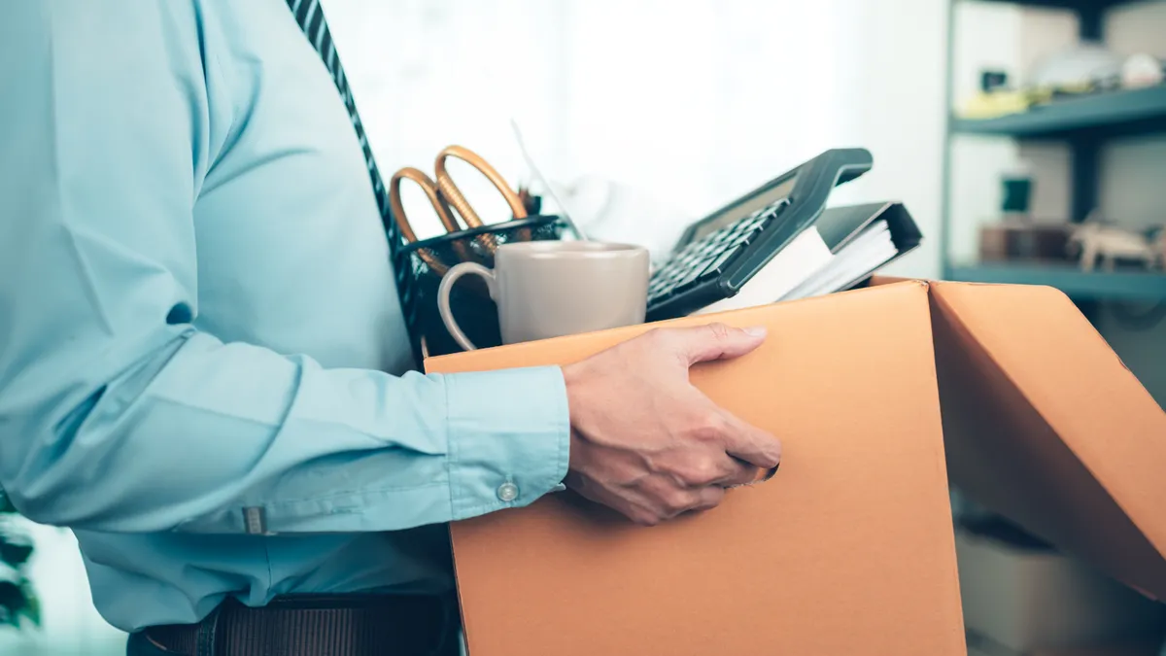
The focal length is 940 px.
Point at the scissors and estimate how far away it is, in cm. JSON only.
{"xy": [448, 198], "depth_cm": 61.9}
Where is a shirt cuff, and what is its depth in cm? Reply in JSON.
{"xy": [505, 438], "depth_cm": 47.1}
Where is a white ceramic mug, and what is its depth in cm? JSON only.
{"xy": [556, 290], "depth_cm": 49.9}
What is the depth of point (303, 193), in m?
0.525
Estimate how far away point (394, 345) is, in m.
0.583
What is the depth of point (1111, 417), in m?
0.500
